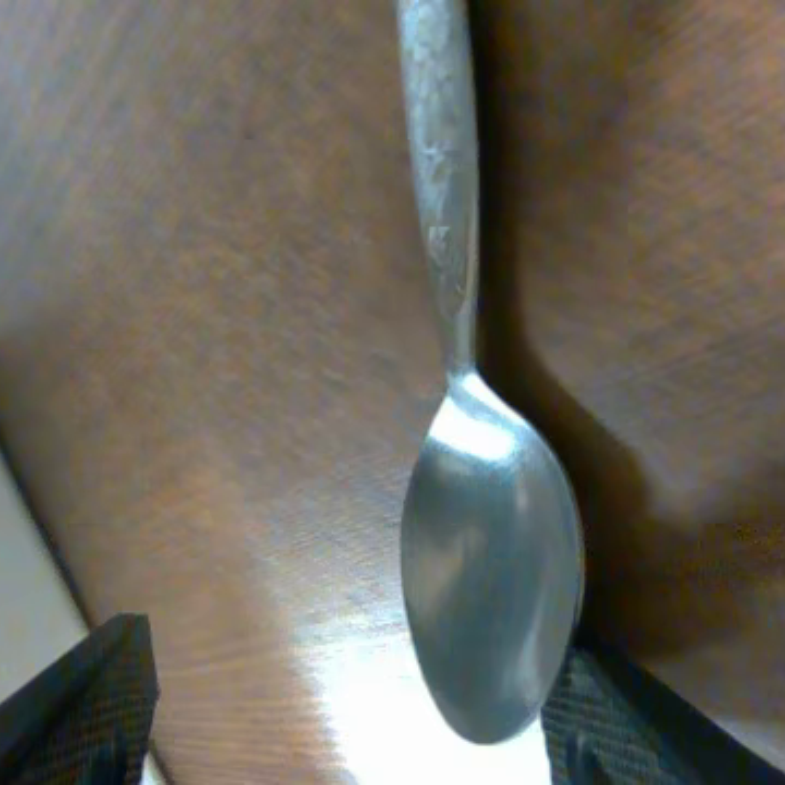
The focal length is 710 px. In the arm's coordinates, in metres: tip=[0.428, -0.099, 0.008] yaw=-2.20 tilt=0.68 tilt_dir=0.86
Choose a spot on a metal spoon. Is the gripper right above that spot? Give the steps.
Metal spoon: at (482, 544)
Spot straight below the gripper: (426, 576)
Gap right in the image ≈ 0.015 m
Gap up in the image ≈ 0.018 m
Image right, in the arm's axes = (cos(yaw), sin(yaw)) = (cos(-2.20), sin(-2.20)) = (-0.589, -0.808)
Image up, in the arm's axes = (-sin(yaw), cos(yaw)) = (0.808, -0.589)
Move = gap right × image right + gap up × image up = 0.015 × (-0.589, -0.808) + 0.018 × (0.808, -0.589) = (0.006, -0.023) m
Target = tip + move = (0.428, -0.099) + (0.006, -0.023) = (0.434, -0.122) m
Distance to move = √(0.006² + (-0.023)²) = 0.024 m
Lined up (within 0.02 m)? 0.024 ≥ 0.02, so no
